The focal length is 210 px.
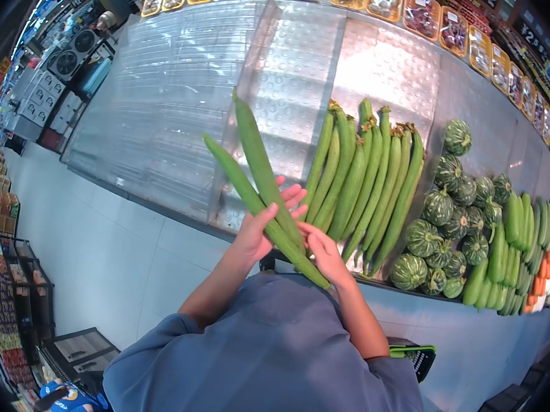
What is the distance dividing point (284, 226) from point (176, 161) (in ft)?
1.60

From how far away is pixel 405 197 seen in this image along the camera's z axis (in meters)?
0.51

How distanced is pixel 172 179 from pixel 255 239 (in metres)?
0.47

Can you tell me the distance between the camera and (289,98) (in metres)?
0.55

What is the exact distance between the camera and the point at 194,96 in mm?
574

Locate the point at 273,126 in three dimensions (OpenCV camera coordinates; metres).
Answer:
(-0.004, -0.231, 0.583)

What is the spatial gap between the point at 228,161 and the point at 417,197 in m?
0.54

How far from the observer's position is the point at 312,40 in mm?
475

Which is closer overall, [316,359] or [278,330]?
[316,359]

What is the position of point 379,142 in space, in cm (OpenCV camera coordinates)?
(28.3, -17.1, 50.4)

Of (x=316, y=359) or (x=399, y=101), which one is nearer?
(x=316, y=359)

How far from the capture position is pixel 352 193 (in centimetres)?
52.7

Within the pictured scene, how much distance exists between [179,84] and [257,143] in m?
0.49

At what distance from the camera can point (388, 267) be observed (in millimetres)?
600

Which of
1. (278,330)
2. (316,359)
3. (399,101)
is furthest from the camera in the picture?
(399,101)

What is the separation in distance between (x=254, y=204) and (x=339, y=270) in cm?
21.6

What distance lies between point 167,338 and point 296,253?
0.27 meters

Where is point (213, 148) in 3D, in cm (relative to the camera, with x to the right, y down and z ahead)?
(-11.6, -11.0, 38.0)

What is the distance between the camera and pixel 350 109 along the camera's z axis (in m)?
0.52

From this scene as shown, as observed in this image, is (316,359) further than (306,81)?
No

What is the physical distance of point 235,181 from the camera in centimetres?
36.8

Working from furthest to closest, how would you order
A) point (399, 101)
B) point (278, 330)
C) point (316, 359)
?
1. point (399, 101)
2. point (278, 330)
3. point (316, 359)

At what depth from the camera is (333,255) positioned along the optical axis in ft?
1.32
